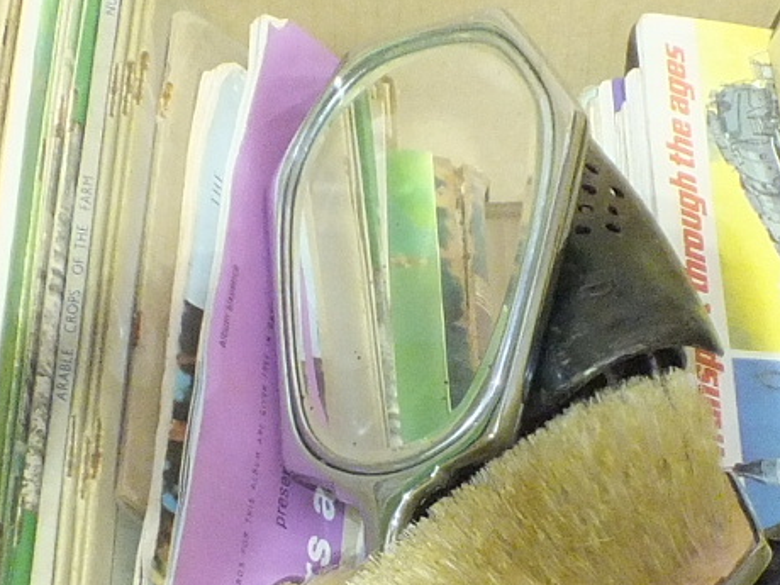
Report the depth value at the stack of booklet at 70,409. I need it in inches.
The camera is 17.5 in from the stack of booklet at 70,409.

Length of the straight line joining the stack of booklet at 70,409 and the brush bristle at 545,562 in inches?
My estimate is 4.2 in.

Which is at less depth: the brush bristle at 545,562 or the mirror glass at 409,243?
The brush bristle, I think.

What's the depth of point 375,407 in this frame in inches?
I'd estimate 18.5 in.

